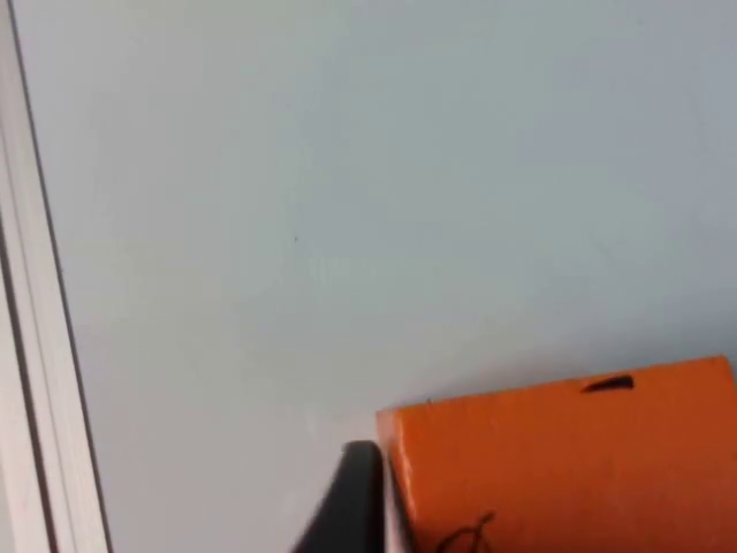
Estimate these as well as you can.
(1) Estimate the camera's range to the orange cube at column 564, row 461. Answer in cm. A rough figure will do. Reply in plain English.
Solution: The camera sees the orange cube at column 564, row 461 at a depth of 10 cm.
(2) Estimate the camera's range to the pale board at column 346, row 206. Answer in cm. A rough figure will do. Reply in plain English.
Solution: The camera sees the pale board at column 346, row 206 at a depth of 17 cm.
(3) Estimate the camera's range to the surface at column 399, row 327. Answer in cm. A rough figure will do. Reply in plain English.
Solution: The camera sees the surface at column 399, row 327 at a depth of 16 cm.
(4) Estimate the camera's range to the surface at column 88, row 454. Answer in cm. A rough figure will do. Reply in plain English.
Solution: The camera sees the surface at column 88, row 454 at a depth of 15 cm.
(5) Estimate the camera's range to the surface at column 379, row 50. Answer in cm. A rough figure will do. Reply in plain English.
Solution: The camera sees the surface at column 379, row 50 at a depth of 17 cm.
(6) Estimate the camera's range to the surface at column 350, row 32. Answer in cm. A rough figure will do. Reply in plain English.
Solution: The camera sees the surface at column 350, row 32 at a depth of 17 cm.
